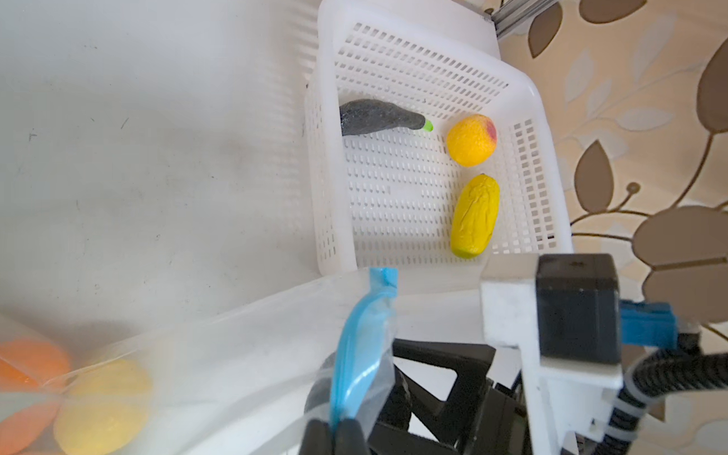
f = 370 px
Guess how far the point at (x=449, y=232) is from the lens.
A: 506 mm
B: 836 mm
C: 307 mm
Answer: A
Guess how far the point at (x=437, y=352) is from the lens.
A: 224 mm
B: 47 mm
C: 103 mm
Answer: A
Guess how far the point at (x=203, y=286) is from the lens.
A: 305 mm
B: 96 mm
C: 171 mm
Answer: A
